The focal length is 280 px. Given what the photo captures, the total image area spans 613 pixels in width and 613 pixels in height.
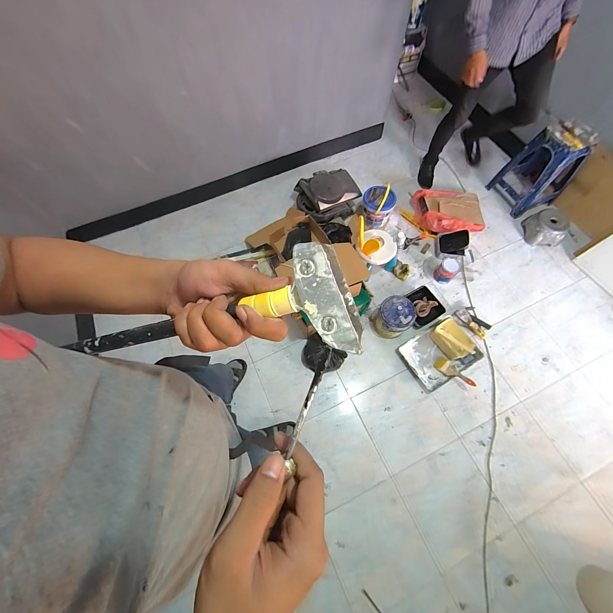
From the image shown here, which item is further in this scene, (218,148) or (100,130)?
(218,148)

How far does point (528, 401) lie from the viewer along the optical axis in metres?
1.55

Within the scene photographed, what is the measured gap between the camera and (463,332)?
5.309ft

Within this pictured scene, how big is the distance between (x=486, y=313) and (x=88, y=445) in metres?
2.06

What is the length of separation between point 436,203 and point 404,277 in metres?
0.68

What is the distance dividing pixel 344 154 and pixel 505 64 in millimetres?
1188

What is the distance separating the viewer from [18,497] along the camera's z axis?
16.8 cm

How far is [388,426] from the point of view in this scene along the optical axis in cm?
148.3

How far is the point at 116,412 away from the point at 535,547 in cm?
191.5

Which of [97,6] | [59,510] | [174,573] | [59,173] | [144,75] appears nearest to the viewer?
[59,510]

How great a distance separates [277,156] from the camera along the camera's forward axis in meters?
2.13

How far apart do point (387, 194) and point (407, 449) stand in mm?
1501

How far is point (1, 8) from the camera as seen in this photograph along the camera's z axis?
106.3cm

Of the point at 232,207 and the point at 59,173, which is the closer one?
the point at 59,173

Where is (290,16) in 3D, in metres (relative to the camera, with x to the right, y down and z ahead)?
(-0.081, -1.493, 1.435)

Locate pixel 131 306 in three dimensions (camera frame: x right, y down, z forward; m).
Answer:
(-0.200, 0.000, 0.318)

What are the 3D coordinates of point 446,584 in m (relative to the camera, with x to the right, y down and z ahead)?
(0.630, 1.251, 1.251)

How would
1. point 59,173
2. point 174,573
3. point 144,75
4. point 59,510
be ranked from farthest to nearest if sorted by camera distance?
1. point 59,173
2. point 144,75
3. point 174,573
4. point 59,510

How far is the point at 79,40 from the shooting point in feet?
3.97

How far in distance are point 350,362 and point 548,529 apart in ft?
3.94

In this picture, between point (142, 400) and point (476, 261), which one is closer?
point (142, 400)

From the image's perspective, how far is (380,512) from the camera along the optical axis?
53.61 inches

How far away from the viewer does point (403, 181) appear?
2305 millimetres
